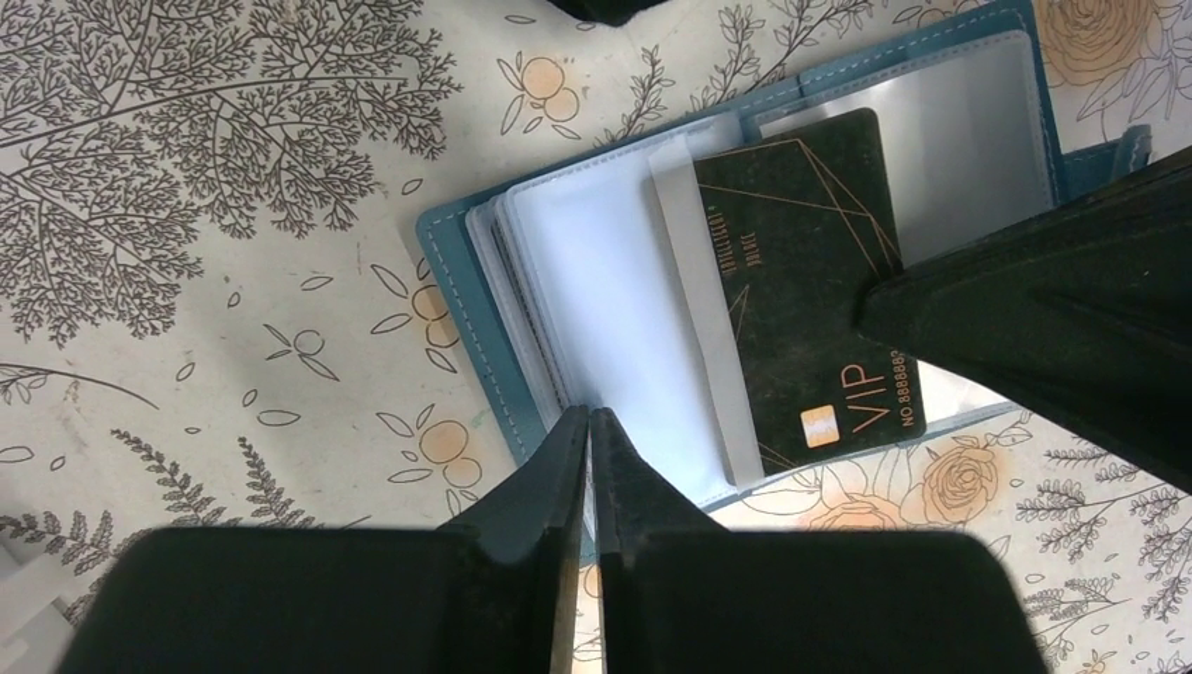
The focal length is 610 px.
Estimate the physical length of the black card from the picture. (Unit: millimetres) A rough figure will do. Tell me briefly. around 82 mm
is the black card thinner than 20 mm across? no
